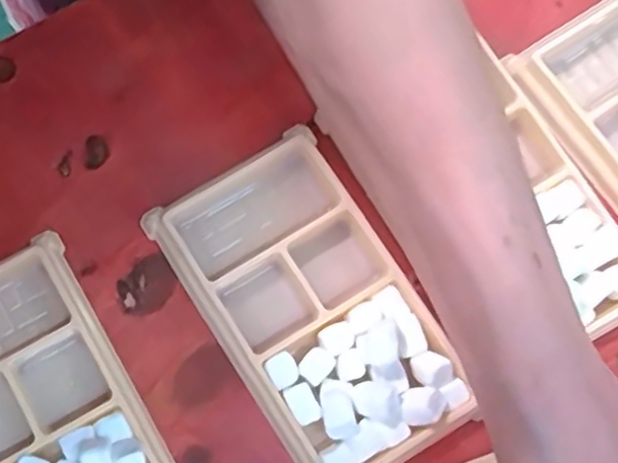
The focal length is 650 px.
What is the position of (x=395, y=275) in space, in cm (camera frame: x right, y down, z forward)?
(3.2, 1.8, 26.1)

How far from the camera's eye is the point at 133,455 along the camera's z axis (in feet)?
0.71

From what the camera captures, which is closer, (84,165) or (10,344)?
(10,344)

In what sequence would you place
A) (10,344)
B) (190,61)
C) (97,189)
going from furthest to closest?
(190,61), (97,189), (10,344)

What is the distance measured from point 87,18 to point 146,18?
1.02 inches

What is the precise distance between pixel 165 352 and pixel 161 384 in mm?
13

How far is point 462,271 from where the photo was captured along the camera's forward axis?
0.20 m

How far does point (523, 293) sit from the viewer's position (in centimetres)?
18.9

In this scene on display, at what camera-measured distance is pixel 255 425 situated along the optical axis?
24.5 centimetres

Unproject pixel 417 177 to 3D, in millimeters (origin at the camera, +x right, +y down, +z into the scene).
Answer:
(31, -15, 202)

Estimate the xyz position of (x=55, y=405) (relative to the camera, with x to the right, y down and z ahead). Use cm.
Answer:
(-9.9, 6.8, 23.5)

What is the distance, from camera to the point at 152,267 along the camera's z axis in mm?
258

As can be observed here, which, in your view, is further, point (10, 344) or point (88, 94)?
point (88, 94)

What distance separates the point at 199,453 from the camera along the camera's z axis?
238 millimetres

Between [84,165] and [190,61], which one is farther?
[190,61]

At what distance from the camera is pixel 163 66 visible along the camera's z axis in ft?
0.95

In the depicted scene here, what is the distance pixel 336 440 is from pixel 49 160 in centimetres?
16.4

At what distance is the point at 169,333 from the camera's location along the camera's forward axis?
9.84 inches

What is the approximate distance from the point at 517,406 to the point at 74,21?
235 millimetres

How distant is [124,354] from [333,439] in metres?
0.09

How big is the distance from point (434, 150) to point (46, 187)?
6.27 inches

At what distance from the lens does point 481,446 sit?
0.838 feet

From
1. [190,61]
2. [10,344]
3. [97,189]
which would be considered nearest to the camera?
[10,344]
